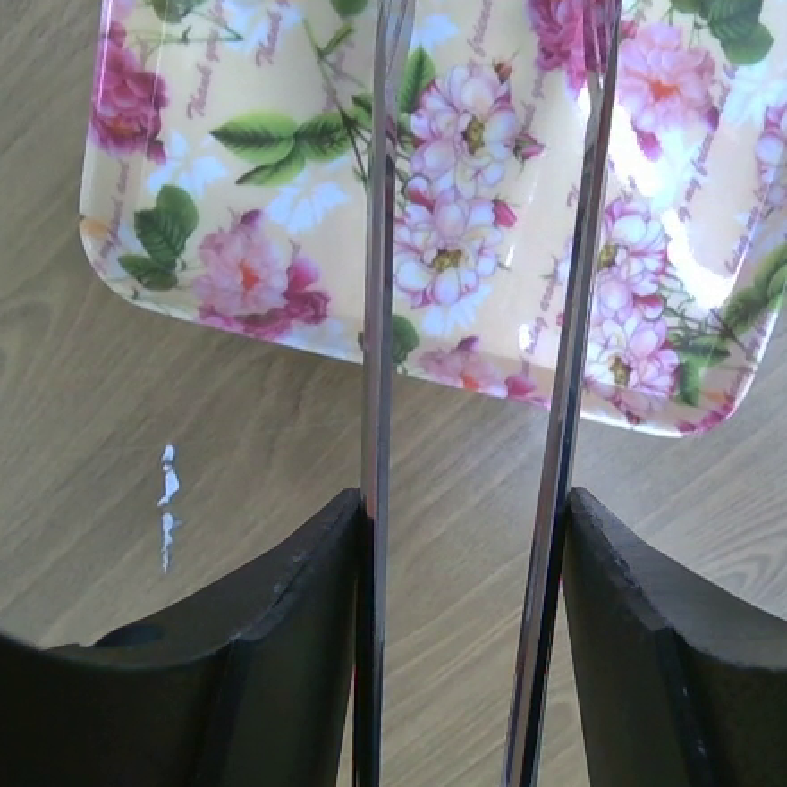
**Estimate depth: the tray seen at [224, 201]. [m] Digits only.**
0.217

**The tray left of the gripper? Reply YES or NO.**
YES

